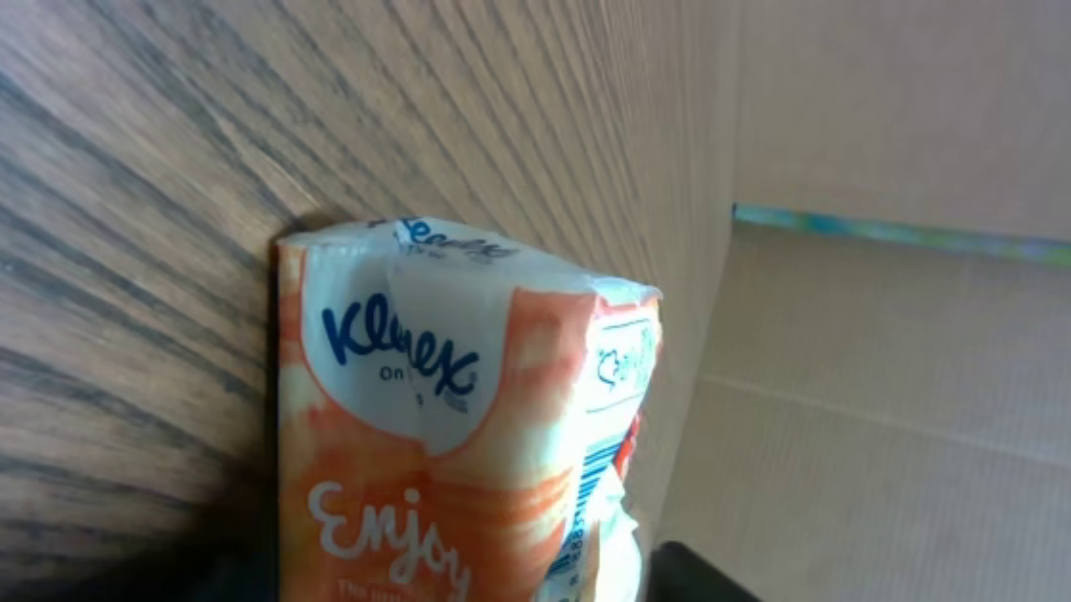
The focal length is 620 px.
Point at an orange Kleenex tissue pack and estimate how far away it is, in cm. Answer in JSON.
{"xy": [470, 351], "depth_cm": 7.6}
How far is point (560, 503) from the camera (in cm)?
7.6
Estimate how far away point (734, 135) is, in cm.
57.6
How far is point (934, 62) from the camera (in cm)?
46.4
